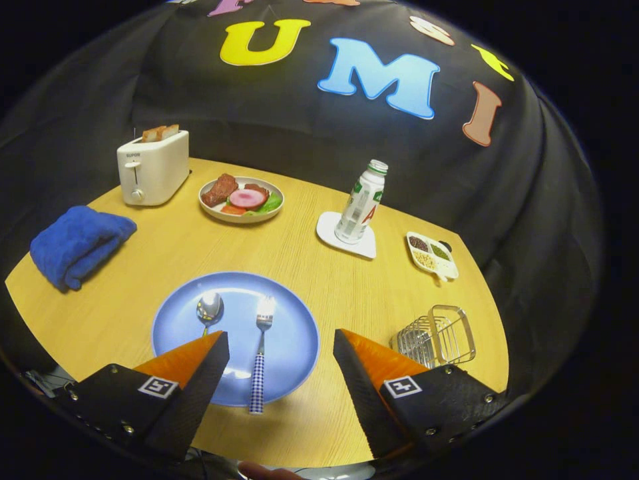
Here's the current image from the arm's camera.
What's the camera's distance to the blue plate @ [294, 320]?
about 10.7 in
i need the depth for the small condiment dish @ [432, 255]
about 20.7 in
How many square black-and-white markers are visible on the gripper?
There are two such markers on the gripper.
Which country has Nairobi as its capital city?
Kenya
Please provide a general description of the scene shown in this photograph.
A wooden table is set with a blue plate holding cutlery, a dish of food, a white toaster, a bottle, a blue cloth, a sectioned tray and a wire basket. Black fabric decorated with colourful letters hangs behind the table. The jaws of a gripper extend into the foreground.
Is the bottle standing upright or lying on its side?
The bottle is standing upright.
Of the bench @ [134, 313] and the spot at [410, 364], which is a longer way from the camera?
the bench @ [134, 313]
